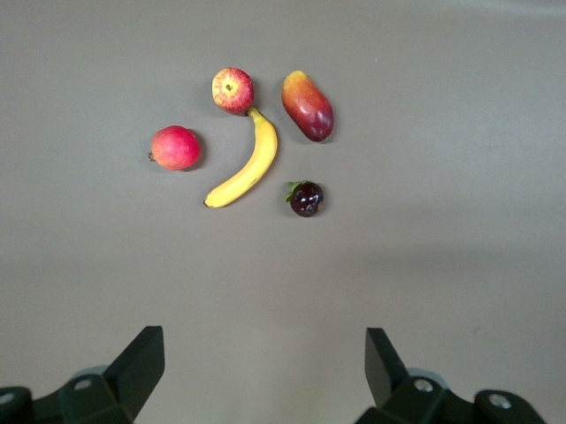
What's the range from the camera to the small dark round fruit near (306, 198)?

About 575mm.

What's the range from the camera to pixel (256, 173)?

About 588mm.

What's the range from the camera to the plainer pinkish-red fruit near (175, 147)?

About 561mm.

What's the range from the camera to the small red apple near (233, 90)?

About 547mm.

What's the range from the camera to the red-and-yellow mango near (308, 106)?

About 551mm.

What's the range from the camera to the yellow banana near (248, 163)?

About 590mm.

